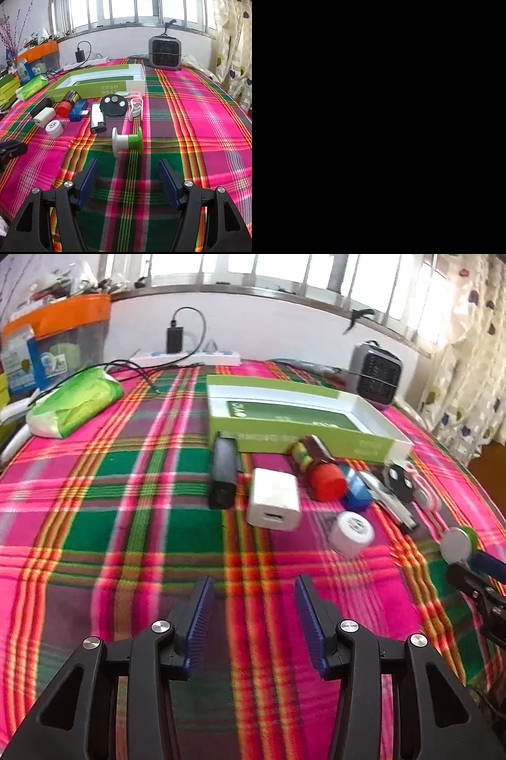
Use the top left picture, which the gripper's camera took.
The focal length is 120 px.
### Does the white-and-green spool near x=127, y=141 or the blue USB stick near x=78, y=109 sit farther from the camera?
the blue USB stick

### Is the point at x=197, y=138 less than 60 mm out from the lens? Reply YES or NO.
NO

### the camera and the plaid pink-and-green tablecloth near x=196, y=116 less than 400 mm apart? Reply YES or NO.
YES

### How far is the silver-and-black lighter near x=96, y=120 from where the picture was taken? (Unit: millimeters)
174 mm

